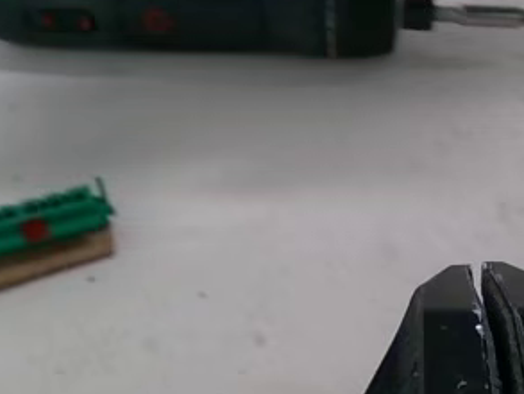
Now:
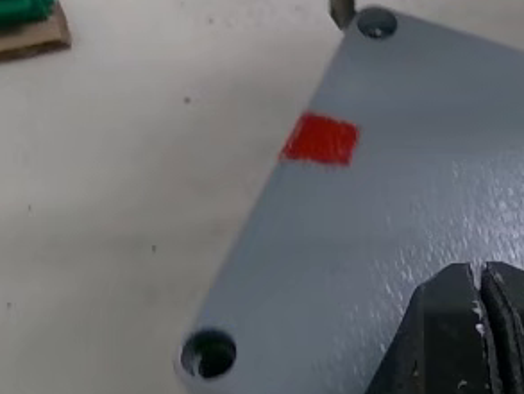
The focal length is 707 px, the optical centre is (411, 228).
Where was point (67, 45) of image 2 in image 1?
out of view
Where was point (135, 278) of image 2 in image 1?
out of view
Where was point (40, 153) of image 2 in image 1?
out of view
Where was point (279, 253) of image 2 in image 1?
out of view
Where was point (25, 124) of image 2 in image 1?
out of view
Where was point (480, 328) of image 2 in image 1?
on the gripper
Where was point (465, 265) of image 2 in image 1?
on the gripper
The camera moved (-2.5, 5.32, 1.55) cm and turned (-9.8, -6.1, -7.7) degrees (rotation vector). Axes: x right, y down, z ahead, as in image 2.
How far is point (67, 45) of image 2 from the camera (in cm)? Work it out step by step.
In image 1: out of view, so can't triangulate
Depth by eye ~ 19.2 cm
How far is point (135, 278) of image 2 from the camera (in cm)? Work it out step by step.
In image 1: out of view, so can't triangulate
Depth by eye ~ 16.0 cm
